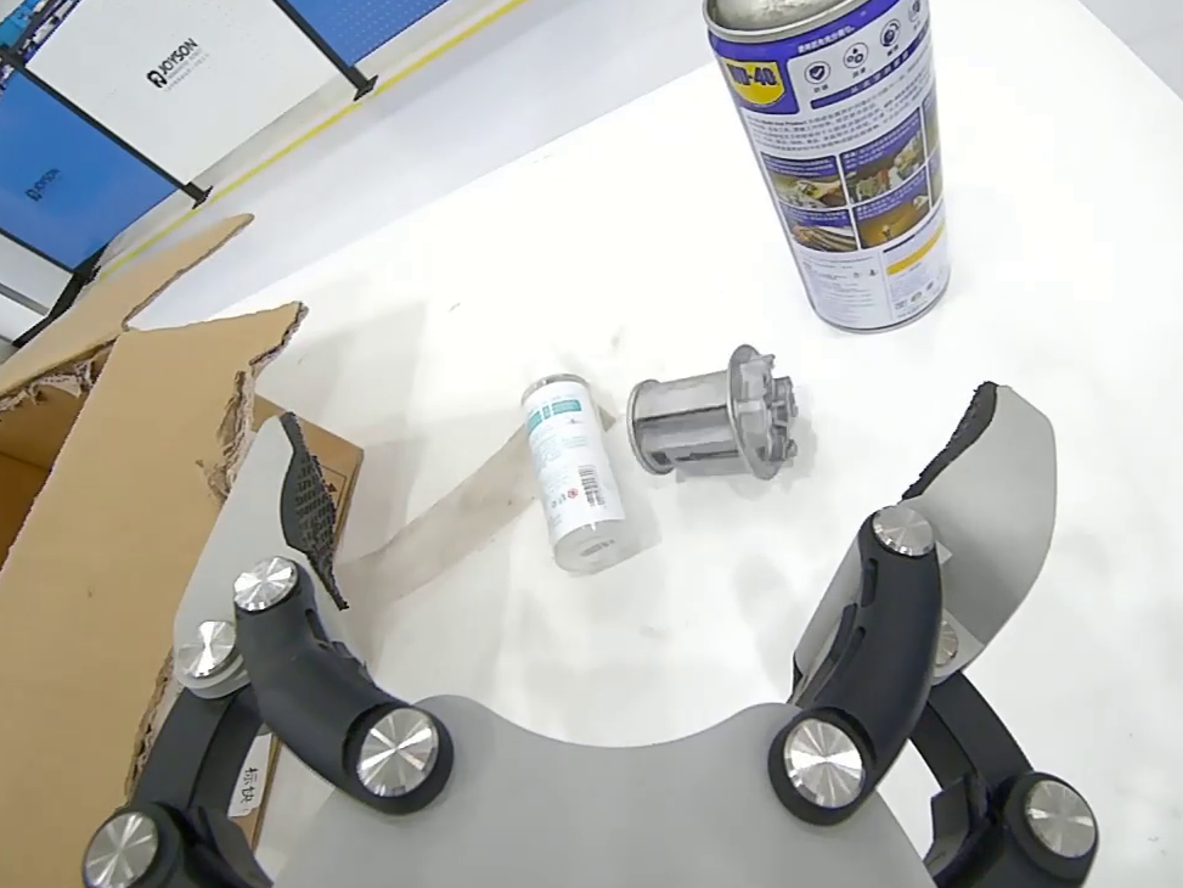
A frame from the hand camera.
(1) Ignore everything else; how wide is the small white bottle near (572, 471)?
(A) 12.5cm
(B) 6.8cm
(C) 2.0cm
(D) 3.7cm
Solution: (D) 3.7cm
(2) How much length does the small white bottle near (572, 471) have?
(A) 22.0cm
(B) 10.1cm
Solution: (B) 10.1cm
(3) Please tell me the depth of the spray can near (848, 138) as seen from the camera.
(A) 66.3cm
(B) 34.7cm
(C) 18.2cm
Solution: (C) 18.2cm
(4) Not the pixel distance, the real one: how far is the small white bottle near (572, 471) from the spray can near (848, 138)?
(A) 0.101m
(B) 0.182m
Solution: (B) 0.182m
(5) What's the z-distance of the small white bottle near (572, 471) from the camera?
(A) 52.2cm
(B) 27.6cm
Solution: (B) 27.6cm
